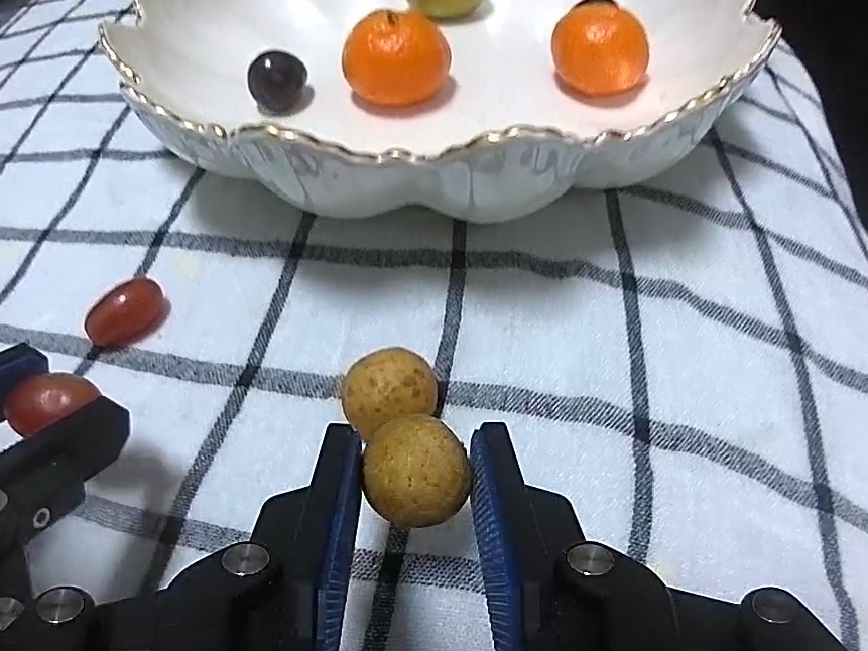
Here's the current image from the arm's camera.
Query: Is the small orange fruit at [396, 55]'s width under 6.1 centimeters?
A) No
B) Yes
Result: B
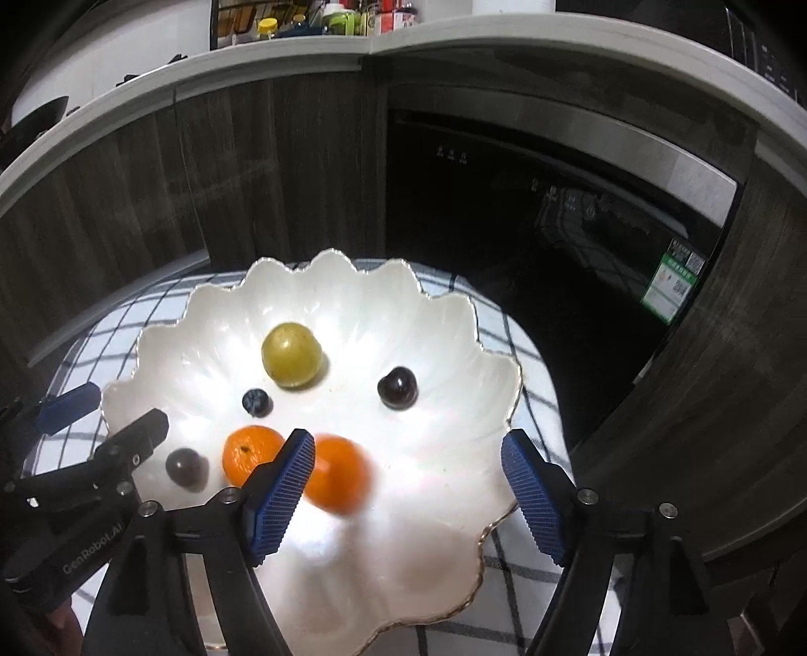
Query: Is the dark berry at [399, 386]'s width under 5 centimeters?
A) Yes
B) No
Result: A
